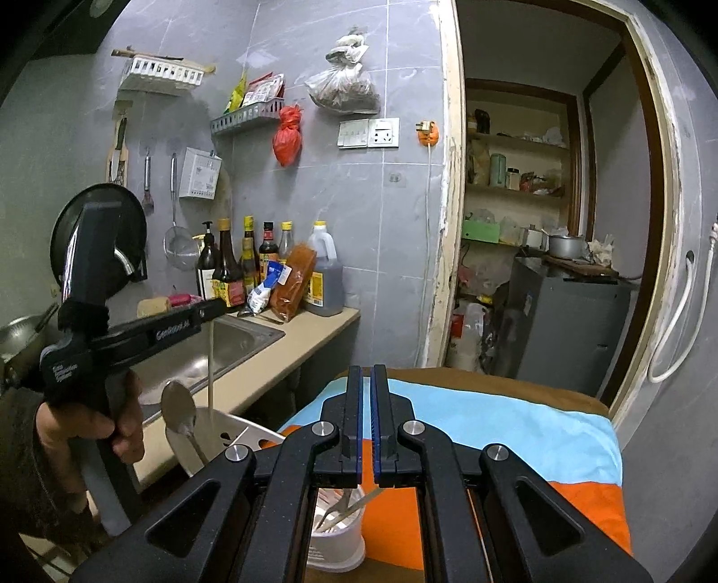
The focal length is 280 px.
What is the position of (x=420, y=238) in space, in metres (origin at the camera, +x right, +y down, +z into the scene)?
(0.155, -0.165, 0.690)

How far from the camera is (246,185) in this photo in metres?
0.853

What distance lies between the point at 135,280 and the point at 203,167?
400 mm

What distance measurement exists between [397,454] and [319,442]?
0.074ft

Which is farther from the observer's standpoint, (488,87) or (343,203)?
(488,87)

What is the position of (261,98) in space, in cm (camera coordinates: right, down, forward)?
(-29.7, -61.1, 61.9)

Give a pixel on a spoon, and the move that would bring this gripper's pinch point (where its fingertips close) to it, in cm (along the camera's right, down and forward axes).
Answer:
(178,411), offset (-16.4, 6.0, 6.3)

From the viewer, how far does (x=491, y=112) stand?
59.04 inches

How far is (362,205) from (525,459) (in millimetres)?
685

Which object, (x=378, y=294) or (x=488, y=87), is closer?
(x=378, y=294)

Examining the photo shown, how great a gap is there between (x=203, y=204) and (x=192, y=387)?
648 millimetres

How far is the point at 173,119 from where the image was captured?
1.868 feet

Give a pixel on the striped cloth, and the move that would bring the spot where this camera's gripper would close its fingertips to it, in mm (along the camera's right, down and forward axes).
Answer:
[516,425], offset (234, 150, 210)

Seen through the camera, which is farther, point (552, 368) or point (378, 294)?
point (552, 368)

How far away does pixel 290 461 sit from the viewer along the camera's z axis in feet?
0.199

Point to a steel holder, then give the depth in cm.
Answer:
(233, 425), 21.5 cm

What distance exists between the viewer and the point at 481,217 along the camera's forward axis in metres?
1.751

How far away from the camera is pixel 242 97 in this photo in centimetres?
66.3

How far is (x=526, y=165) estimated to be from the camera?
154.3cm

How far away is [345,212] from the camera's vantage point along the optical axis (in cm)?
74.6
